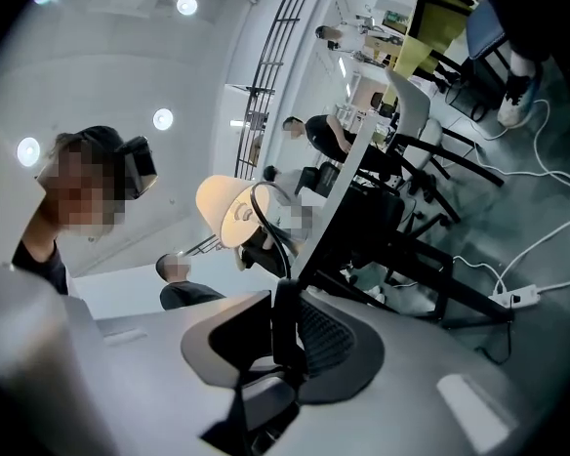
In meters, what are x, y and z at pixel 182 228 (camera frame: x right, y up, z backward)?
(-4.409, -0.084, -5.657)

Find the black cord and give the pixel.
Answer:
(264, 220)

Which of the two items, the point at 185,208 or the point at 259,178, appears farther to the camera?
the point at 185,208

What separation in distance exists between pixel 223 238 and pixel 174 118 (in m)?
5.18

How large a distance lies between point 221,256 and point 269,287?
3.290ft

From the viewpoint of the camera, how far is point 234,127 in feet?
15.55

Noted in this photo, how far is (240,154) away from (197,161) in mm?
1902

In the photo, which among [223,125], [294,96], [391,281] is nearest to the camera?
[391,281]

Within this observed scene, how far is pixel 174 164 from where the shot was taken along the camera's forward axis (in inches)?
156.01

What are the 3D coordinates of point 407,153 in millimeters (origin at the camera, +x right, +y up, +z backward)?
(807, 478, -740)

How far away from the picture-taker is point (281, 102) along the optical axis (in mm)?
2474

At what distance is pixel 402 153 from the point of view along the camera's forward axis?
1.67 metres

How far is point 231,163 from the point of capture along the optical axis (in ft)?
18.63

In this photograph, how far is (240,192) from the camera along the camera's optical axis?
0.34m

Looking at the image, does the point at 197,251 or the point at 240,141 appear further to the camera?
the point at 197,251

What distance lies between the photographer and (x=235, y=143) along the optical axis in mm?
5236

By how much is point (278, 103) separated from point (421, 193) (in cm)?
298.6

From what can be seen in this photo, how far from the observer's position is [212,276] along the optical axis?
214.7 cm
